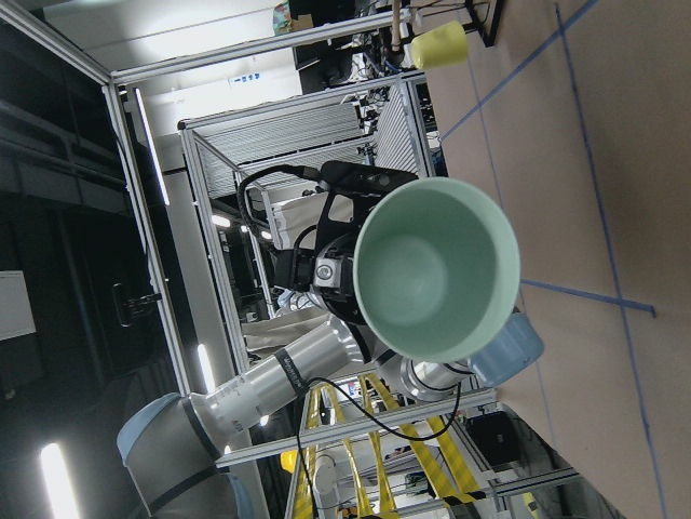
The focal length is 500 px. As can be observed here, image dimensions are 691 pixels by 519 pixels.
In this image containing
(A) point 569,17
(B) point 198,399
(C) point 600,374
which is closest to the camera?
(A) point 569,17

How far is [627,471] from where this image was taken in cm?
81.4

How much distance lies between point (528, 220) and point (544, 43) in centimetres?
33.9

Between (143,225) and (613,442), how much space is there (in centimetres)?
126.3

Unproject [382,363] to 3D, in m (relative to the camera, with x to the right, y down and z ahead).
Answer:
(0.055, 0.164, 0.772)

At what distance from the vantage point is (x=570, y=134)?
0.746m

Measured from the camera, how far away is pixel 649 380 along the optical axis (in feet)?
2.263

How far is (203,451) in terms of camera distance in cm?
71.5

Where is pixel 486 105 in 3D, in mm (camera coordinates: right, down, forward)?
(295, -322, 1055)

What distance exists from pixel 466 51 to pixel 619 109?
1.159ft

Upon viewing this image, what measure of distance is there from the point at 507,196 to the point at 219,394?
700 millimetres

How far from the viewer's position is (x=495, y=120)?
102.7 cm

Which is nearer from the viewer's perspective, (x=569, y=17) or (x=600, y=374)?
(x=569, y=17)

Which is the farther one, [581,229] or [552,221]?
[552,221]

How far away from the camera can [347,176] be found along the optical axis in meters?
0.422

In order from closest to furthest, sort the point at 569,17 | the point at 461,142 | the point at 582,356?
1. the point at 569,17
2. the point at 582,356
3. the point at 461,142

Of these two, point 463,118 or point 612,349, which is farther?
point 463,118

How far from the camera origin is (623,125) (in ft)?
2.022

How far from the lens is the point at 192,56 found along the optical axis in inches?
58.37

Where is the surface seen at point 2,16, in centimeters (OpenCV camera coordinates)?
(-71.8, -50.3, 103.3)

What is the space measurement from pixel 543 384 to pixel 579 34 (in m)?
0.744

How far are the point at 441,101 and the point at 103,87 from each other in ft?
3.163

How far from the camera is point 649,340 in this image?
66.7 centimetres
